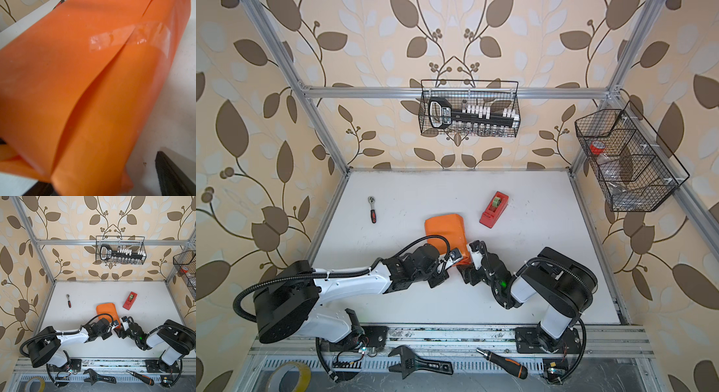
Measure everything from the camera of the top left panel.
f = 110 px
Judging from the image, how far is the paper seen at (72,85) from pixel (42,40)?
That's roughly 62 millimeters.
I need to know which of pixel (122,77) and pixel (97,8) is farther from the camera.
I think pixel (97,8).
How much distance separates the camera from the paper seen at (72,85)?
The depth is 70 millimeters.
